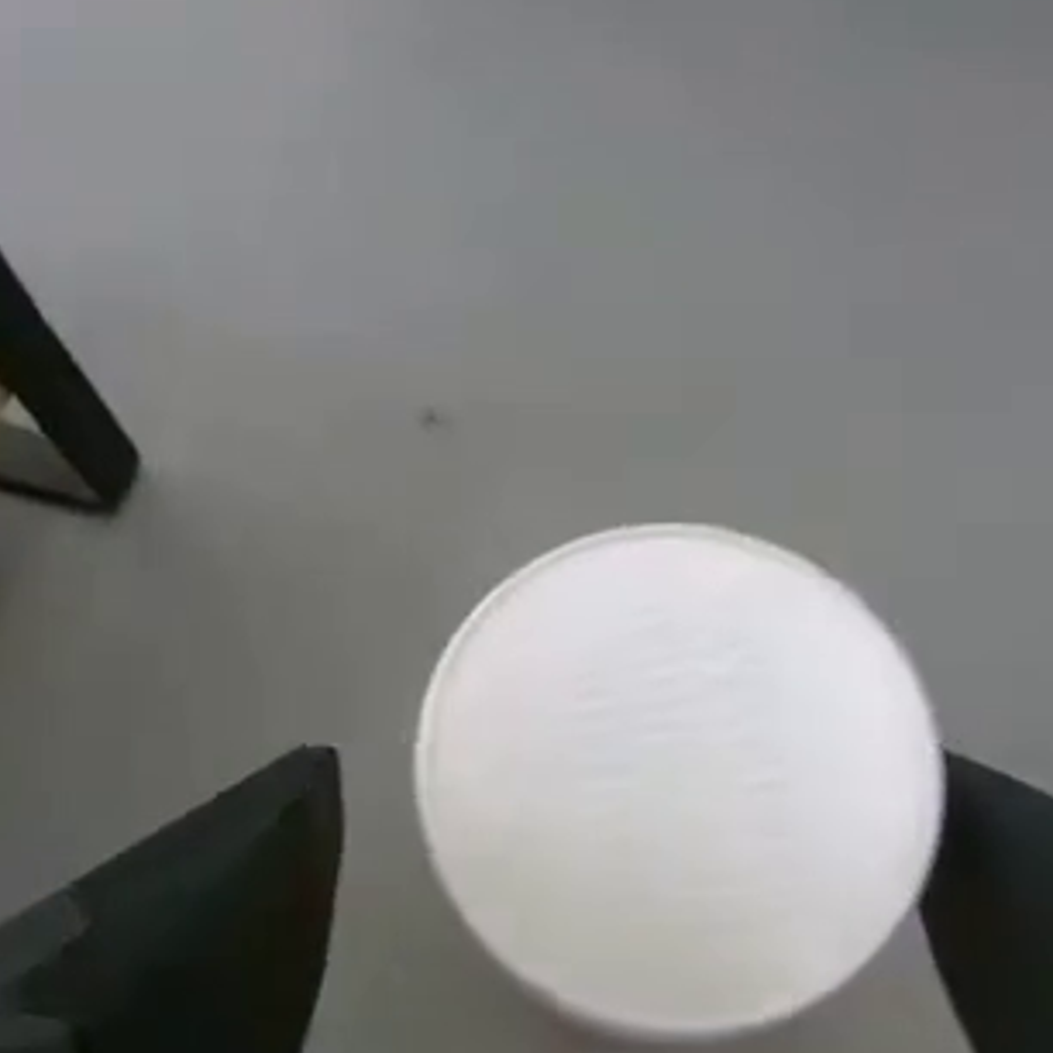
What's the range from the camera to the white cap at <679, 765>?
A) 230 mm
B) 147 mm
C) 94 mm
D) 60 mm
C
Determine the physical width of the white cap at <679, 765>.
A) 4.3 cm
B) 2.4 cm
A
